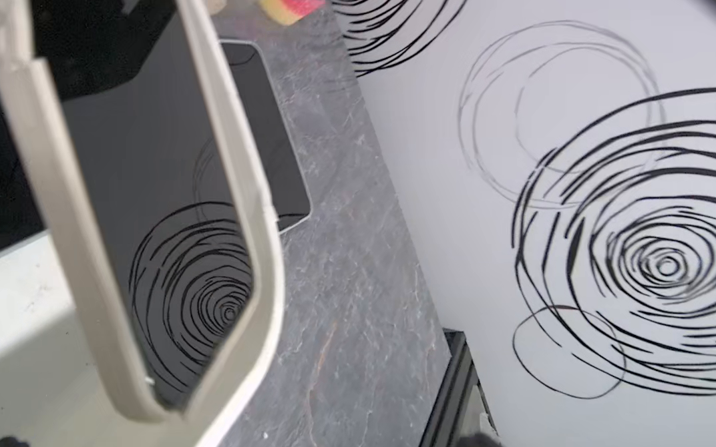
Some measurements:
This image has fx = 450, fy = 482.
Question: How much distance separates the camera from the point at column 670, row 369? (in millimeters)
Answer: 627mm.

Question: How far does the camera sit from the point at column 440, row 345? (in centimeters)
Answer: 61.3cm.

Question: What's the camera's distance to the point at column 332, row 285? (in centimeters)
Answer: 41.8cm.

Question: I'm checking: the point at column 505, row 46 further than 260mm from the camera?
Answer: Yep.

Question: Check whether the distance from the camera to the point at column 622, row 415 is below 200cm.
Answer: Yep.

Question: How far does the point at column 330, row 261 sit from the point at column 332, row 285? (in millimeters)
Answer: 21mm.

